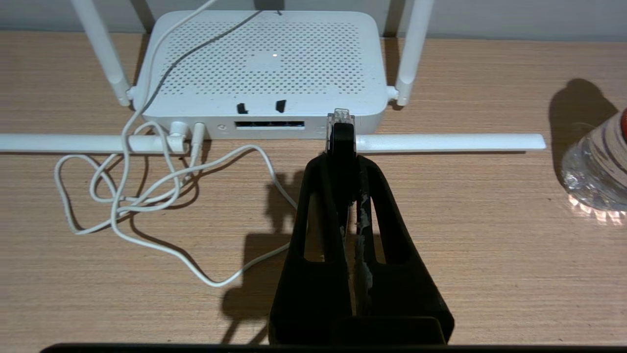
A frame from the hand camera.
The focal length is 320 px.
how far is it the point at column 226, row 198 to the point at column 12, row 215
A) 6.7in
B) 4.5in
A)
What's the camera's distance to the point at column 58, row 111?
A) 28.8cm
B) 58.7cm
A)
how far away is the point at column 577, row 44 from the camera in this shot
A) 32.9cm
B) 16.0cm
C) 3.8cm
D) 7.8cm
A)
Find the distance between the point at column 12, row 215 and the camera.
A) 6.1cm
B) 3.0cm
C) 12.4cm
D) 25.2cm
D)
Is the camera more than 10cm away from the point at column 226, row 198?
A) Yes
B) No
A)
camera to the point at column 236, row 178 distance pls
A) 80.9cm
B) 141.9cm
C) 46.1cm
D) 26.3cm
D)
